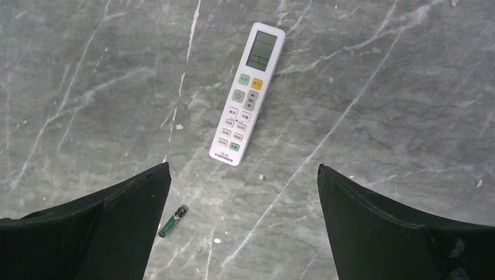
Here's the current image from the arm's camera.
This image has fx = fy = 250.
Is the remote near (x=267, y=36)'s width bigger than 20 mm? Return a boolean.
true
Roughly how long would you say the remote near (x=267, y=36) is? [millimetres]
~148 mm
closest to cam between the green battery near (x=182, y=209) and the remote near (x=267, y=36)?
the remote
